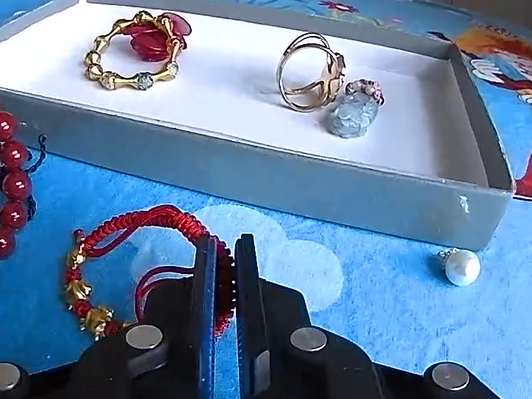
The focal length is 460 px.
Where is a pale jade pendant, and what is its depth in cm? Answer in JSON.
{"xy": [356, 116], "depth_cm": 22.4}
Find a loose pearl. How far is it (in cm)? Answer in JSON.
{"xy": [463, 264], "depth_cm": 14.7}
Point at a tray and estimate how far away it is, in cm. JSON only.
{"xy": [220, 160], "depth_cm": 17.5}
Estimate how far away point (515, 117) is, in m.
0.268
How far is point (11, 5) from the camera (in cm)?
41.0
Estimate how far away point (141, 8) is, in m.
0.338
